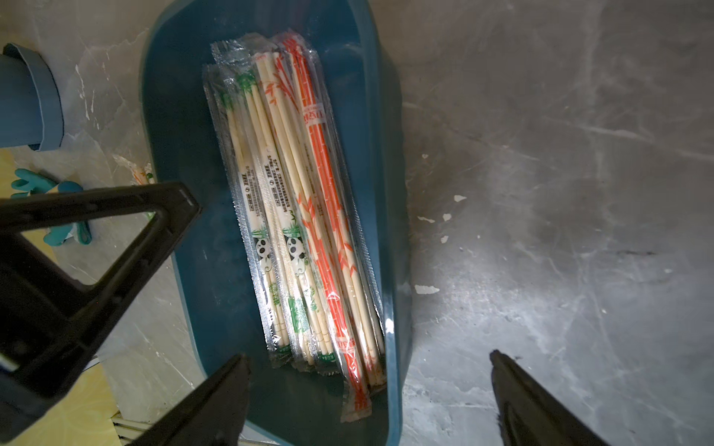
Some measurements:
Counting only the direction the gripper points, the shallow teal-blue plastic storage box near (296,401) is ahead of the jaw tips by 4.7cm.
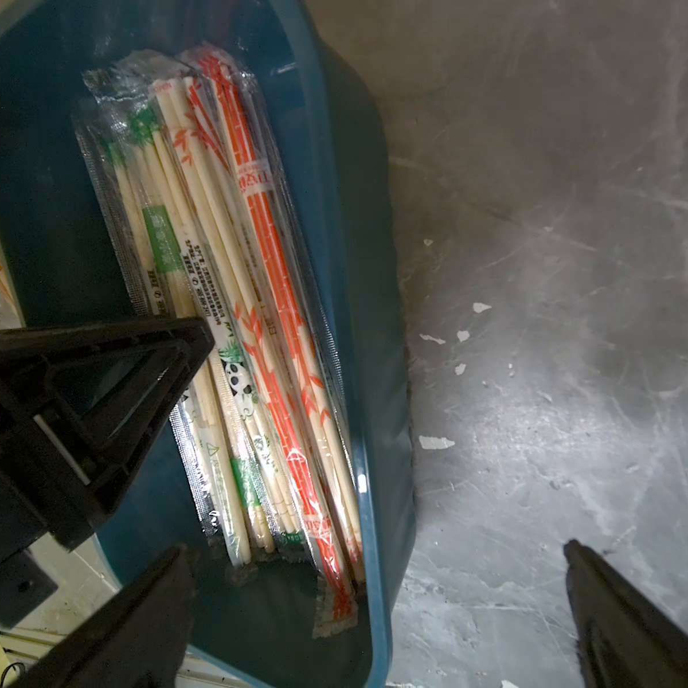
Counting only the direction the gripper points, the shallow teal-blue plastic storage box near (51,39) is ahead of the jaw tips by 10.2cm.
